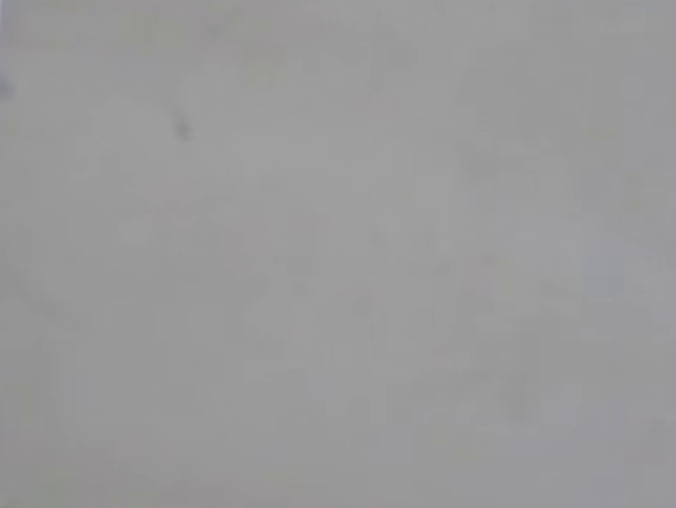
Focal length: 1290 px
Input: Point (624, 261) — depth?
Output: The depth is 31.7 centimeters.
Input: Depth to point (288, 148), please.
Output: About 29.0 centimeters.
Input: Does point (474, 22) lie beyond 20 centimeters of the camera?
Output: Yes
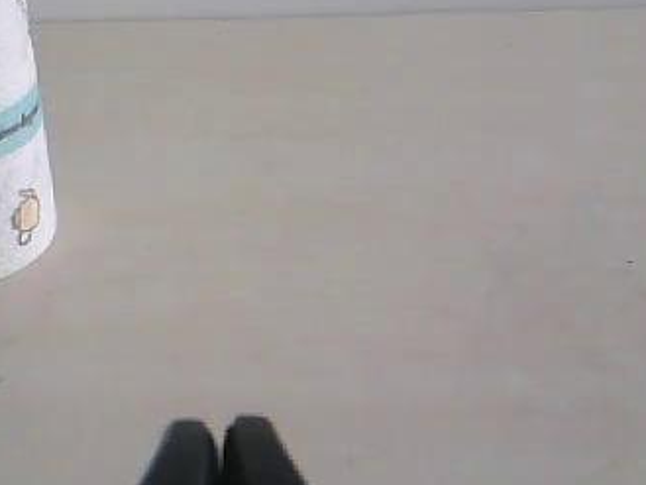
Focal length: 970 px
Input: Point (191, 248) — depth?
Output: The depth is 44.6 centimeters.
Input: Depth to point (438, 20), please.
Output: About 65.8 centimeters.
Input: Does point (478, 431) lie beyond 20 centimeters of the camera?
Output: Yes
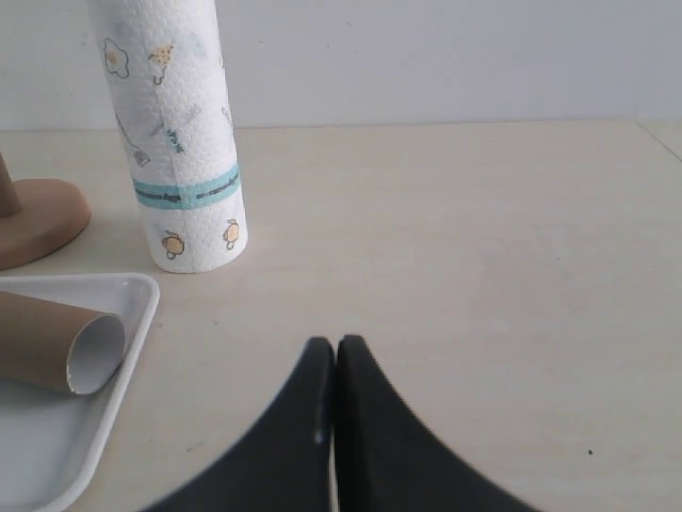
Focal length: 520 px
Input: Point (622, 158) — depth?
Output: The depth is 57.4 centimeters.
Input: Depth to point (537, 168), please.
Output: About 56.1 centimeters.
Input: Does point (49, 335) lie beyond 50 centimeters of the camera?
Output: No
